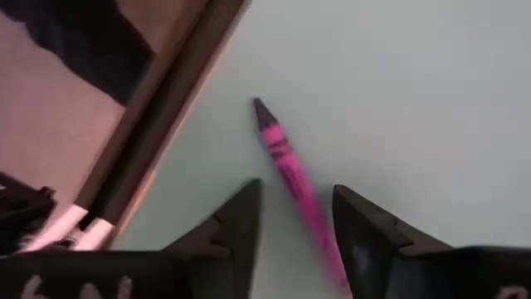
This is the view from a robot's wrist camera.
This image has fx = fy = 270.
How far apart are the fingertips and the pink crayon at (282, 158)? 0.6 inches
